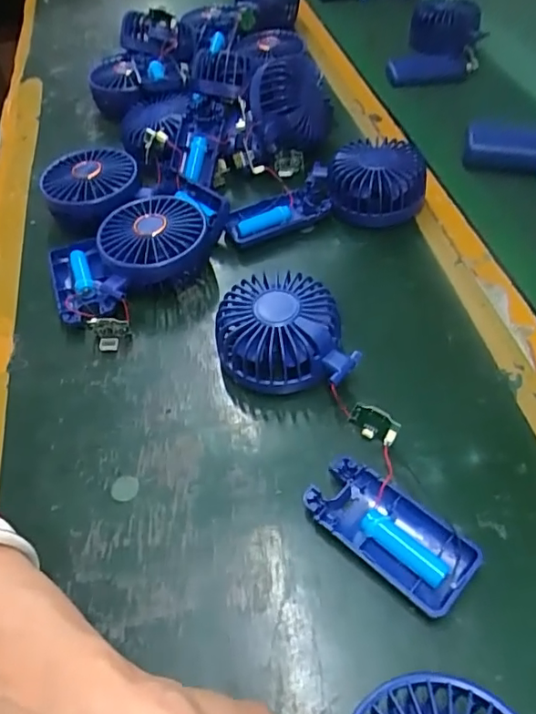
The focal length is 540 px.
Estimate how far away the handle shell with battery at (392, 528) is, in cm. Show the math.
Endpoints: (310, 486), (452, 605)
Actual span ≈ 10.3 cm
Span in the image = sqrt((452 - 310)^2 + (605 - 486)^2) = 185 px
Depth = focal length * actual span / span in the image = 540 * 10.3 / 185 = 30.1 cm
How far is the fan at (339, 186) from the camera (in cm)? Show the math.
Endpoints: (230, 214), (425, 184)
Actual span ≈ 17.2 cm
Span in the image = sqrt((425 - 230)^2 + (214 - 184)^2) = 197 px
Depth = focal length * actual span / span in the image = 540 * 17.2 / 197 = 47.1 cm
